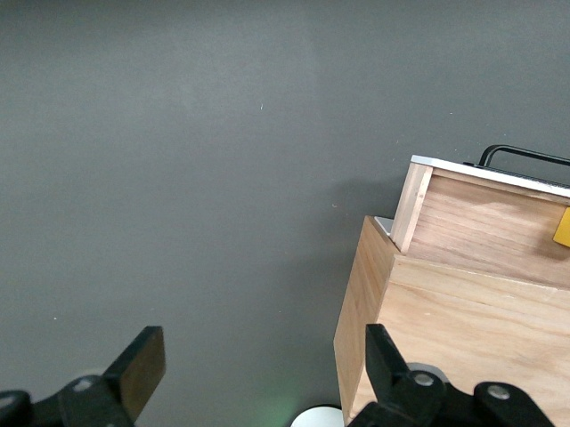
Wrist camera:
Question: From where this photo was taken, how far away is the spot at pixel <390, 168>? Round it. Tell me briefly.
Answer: Looking through the camera, the spot at pixel <390, 168> is about 58 centimetres away.

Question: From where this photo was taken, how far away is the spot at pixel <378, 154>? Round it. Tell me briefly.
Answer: Looking through the camera, the spot at pixel <378, 154> is about 57 centimetres away.

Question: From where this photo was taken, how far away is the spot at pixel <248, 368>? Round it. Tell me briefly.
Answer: Looking through the camera, the spot at pixel <248, 368> is about 69 centimetres away.

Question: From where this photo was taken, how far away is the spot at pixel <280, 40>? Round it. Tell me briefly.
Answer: Looking through the camera, the spot at pixel <280, 40> is about 54 centimetres away.

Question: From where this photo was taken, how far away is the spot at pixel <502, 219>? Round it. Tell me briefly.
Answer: Looking through the camera, the spot at pixel <502, 219> is about 46 centimetres away.

